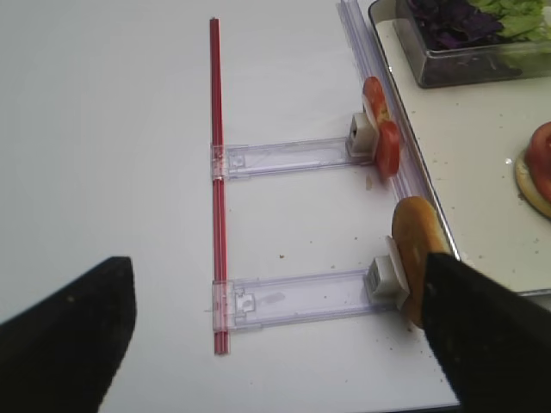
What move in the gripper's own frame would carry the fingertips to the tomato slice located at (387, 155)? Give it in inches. Right by 3.7 inches; down by 1.3 inches; forward by 9.2 inches.
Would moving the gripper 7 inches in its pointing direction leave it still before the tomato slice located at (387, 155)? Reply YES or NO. YES.
